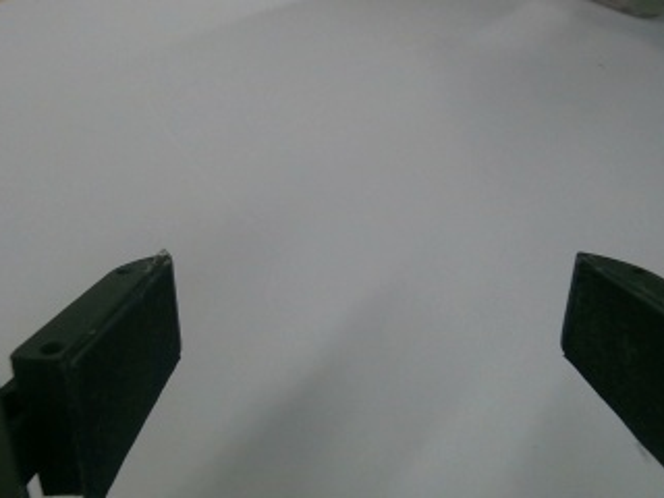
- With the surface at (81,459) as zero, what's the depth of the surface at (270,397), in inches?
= 3.6
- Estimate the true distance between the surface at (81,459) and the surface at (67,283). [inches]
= 5.3
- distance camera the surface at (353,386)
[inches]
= 6.2
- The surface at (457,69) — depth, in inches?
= 11.9
